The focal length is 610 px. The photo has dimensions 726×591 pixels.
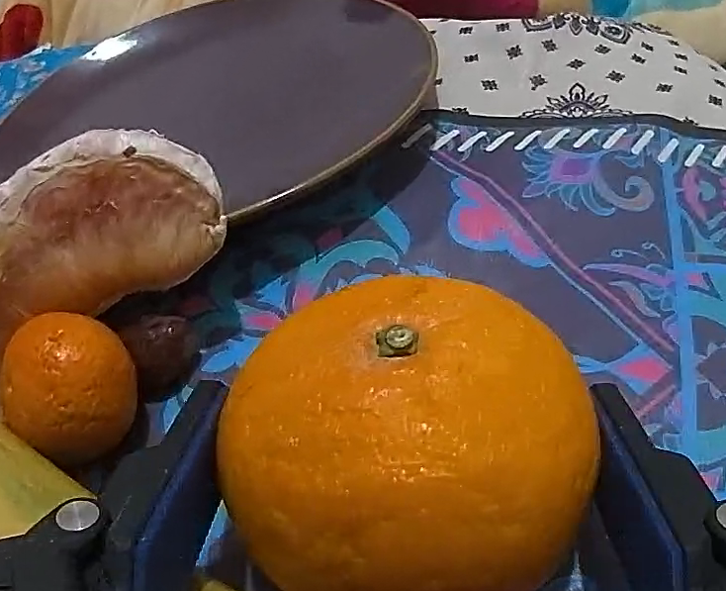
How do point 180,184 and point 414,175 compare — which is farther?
point 414,175

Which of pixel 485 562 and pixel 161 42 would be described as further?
pixel 161 42

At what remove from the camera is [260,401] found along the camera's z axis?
0.315 feet

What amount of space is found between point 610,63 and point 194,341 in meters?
0.19

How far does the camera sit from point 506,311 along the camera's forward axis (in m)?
0.10

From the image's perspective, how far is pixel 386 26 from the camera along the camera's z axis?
24.1cm

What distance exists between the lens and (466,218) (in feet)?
0.58

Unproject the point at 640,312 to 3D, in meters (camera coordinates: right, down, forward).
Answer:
(0.072, 0.005, 0.148)

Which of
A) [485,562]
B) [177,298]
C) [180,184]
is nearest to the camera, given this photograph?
[485,562]

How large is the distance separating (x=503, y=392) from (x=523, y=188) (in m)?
0.11

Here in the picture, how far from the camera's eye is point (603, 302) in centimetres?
15.3

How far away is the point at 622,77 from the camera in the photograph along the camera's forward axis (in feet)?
0.71

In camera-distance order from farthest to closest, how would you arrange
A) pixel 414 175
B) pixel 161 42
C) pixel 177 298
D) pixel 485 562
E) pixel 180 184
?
pixel 161 42 → pixel 414 175 → pixel 177 298 → pixel 180 184 → pixel 485 562

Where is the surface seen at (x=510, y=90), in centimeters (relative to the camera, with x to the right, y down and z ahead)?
(5.8, -8.1, 22.8)

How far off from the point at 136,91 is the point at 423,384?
0.762 feet

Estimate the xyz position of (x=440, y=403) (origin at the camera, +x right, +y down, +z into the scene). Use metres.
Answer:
(0.011, 0.016, 0.087)

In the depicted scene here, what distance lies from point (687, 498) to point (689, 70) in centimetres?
20.6

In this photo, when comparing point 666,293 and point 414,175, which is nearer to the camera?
point 666,293

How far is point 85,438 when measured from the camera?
0.412 feet

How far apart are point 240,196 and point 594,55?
0.15 m

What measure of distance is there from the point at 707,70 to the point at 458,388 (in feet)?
0.71

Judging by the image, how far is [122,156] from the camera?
139mm

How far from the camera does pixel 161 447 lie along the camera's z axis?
0.310 ft
